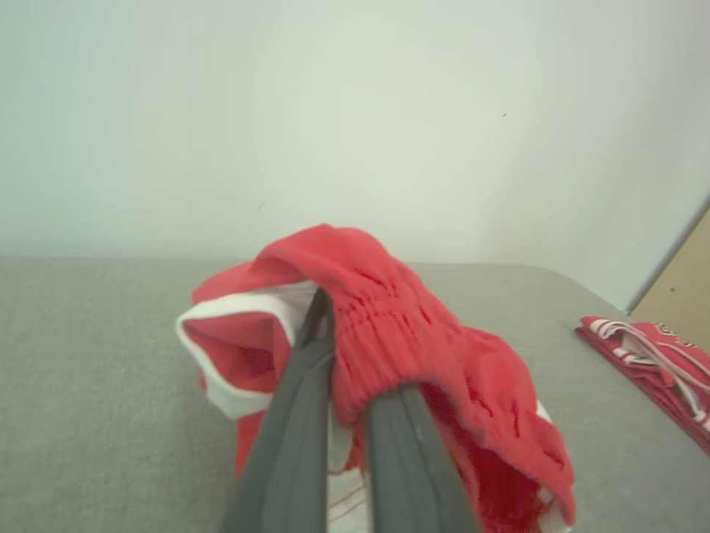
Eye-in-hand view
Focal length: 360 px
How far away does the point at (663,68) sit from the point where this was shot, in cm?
72.7 centimetres
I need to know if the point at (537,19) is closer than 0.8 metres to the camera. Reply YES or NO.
YES
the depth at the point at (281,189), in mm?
525 millimetres
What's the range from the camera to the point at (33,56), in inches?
13.4 inches
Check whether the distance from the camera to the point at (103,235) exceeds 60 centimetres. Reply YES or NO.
NO
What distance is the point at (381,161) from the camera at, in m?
0.571 metres
